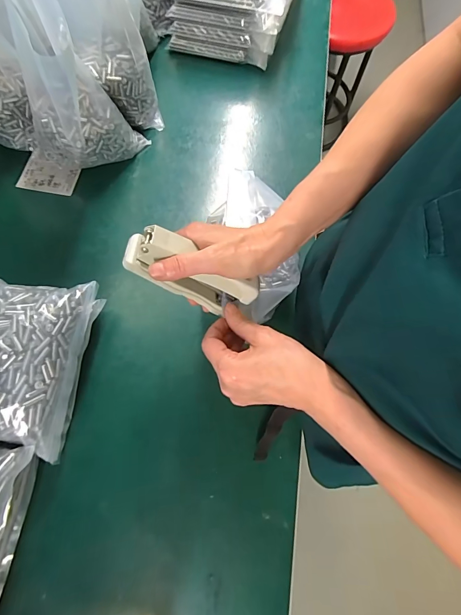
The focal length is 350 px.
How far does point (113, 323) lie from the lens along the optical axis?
0.452 m

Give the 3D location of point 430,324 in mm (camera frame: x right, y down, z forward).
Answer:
(91, 7, 169)

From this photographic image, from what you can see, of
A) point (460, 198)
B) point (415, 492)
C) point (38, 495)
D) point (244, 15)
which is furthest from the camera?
point (244, 15)

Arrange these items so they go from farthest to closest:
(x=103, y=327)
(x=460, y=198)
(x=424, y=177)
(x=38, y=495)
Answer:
(x=103, y=327) > (x=38, y=495) > (x=424, y=177) > (x=460, y=198)

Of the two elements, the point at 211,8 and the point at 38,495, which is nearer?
the point at 38,495

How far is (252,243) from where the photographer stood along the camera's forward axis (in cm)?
28.2

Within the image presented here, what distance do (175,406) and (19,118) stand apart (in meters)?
0.464

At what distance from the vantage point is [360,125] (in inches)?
10.85

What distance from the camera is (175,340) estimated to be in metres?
0.452

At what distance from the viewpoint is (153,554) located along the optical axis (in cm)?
38.3

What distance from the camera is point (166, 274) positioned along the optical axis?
27.2 cm

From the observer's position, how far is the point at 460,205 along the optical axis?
0.153 metres

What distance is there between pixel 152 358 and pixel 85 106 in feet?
1.159

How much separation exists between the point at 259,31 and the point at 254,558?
28.75 inches

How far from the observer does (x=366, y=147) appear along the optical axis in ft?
0.885

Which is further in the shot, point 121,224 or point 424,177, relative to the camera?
point 121,224

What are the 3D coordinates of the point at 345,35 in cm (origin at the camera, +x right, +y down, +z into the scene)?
(36.3, -87.1, 106.7)

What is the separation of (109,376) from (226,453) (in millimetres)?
168

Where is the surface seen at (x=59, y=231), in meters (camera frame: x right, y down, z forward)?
(-0.249, -0.111, 0.479)

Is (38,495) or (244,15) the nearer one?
(38,495)

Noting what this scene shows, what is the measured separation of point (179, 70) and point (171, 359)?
0.534m

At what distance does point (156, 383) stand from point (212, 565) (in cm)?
19.4

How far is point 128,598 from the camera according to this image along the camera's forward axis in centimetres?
37.5
